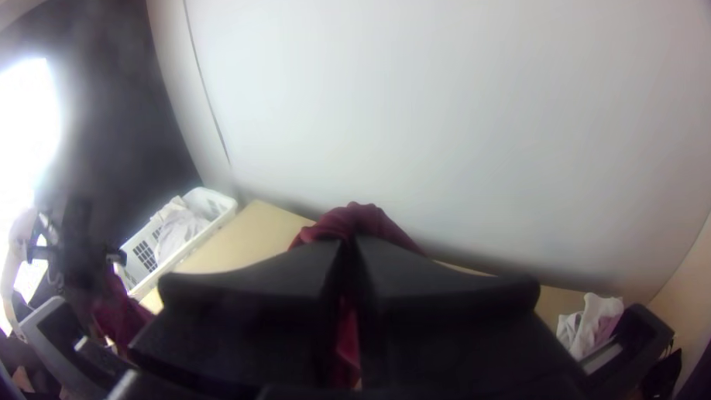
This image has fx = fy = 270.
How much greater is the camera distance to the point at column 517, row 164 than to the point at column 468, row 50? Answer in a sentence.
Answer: My estimate is 8.1 cm.
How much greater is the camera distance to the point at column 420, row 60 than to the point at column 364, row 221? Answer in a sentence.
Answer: My estimate is 37.1 cm.
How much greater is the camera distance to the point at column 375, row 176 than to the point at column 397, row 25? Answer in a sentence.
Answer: My estimate is 28.3 cm.
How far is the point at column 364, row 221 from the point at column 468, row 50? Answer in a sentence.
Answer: I'd say 47.1 cm.
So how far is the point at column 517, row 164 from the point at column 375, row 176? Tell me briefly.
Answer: Roughly 38.1 cm.
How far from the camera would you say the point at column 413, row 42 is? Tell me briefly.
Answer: Roughly 45.8 cm.
